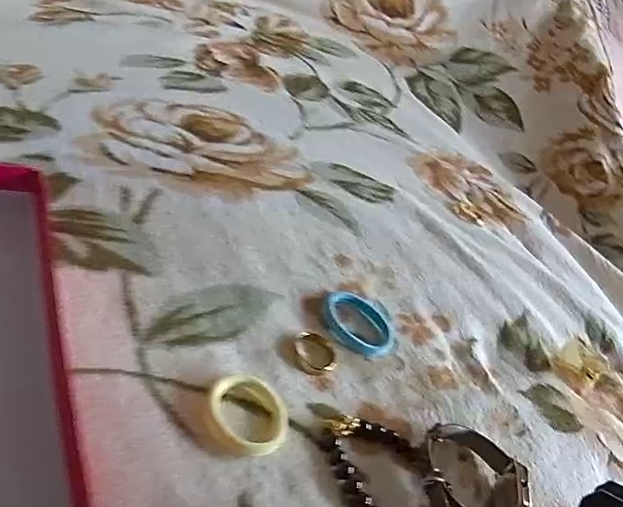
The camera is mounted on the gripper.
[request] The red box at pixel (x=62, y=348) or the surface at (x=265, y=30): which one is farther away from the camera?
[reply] The surface at (x=265, y=30)
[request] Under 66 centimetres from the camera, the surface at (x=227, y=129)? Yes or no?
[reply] Yes
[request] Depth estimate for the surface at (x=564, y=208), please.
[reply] 68.1 centimetres
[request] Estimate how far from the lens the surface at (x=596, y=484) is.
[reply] 30.3 centimetres
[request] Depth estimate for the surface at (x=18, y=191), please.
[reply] 25.8 centimetres
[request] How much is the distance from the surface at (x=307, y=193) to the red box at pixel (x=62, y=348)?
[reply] 22.6 centimetres
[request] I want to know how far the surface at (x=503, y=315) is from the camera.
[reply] 38.9 centimetres
